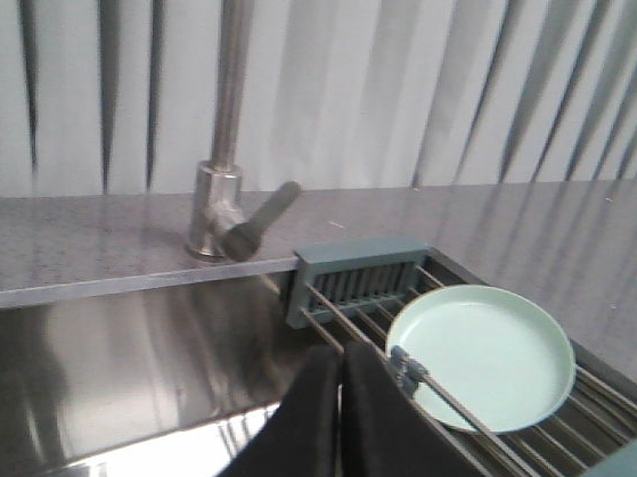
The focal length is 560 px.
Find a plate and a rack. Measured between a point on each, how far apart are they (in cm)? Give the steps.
Plate: at (483, 340), depth ≈ 60.6 cm
Rack: at (613, 460), depth ≈ 43.0 cm
Difference in the image plane ≈ 8.1 cm
Depth difference = 60.6 − 43.0 = 17.6 cm
Distance = √(difference in the image plane² + depth difference²) = √(8.1² + 17.6²) = 19.4 cm
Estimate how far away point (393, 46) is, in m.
0.784
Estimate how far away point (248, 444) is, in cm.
8.1
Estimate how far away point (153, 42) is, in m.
0.588
